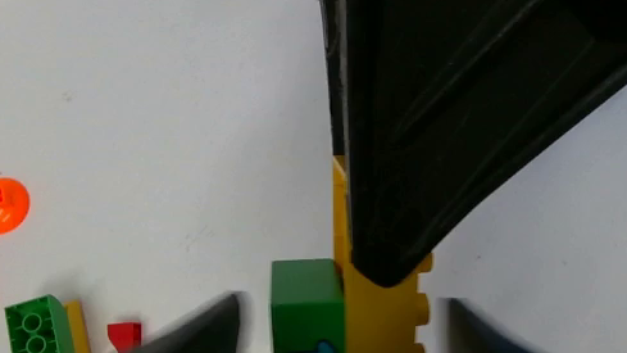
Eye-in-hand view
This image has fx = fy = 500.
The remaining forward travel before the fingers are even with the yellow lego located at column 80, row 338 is 9.7 cm.
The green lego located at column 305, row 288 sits 2.1 cm from the gripper's fingertips.
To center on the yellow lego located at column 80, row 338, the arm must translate left.
